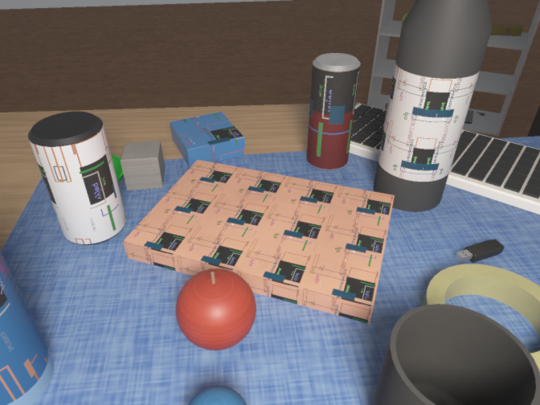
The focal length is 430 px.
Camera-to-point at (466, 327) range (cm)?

The point at (466, 327) sits about 27.0 centimetres away.

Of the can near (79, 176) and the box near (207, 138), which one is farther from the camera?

The box is deeper.

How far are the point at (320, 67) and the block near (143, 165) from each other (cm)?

The distance is about 22.9 centimetres.

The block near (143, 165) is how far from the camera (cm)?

Close to 49.5 centimetres.

